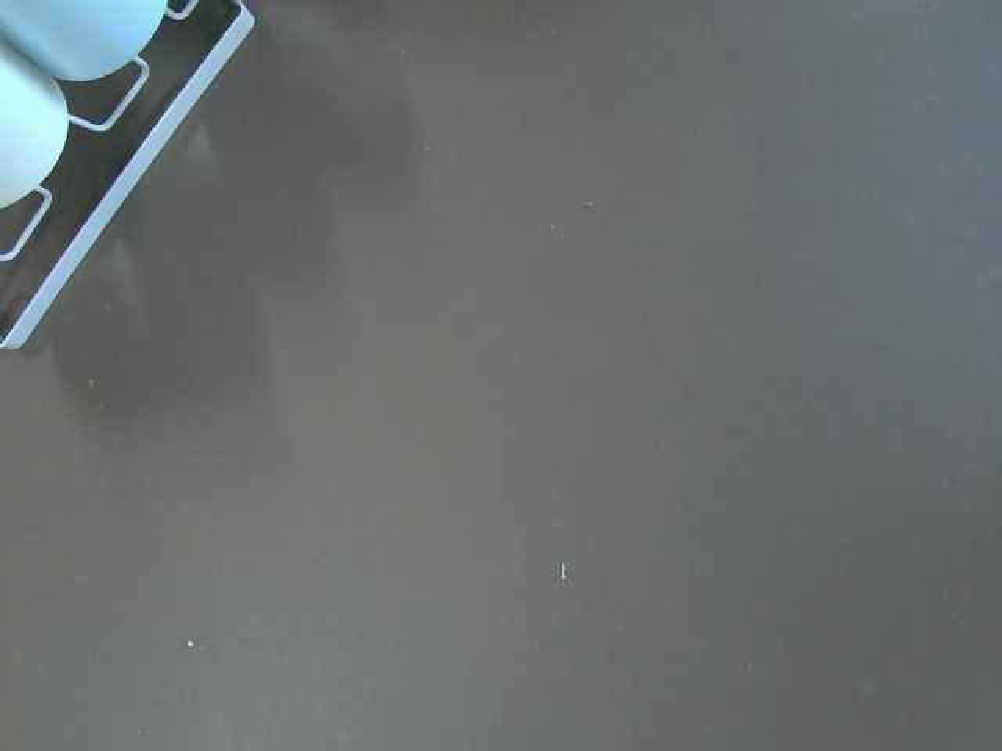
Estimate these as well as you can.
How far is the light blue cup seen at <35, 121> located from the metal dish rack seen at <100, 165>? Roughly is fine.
3 inches

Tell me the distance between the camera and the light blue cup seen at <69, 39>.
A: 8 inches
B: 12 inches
B

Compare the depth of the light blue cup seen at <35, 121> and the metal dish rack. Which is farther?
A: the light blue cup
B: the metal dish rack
B

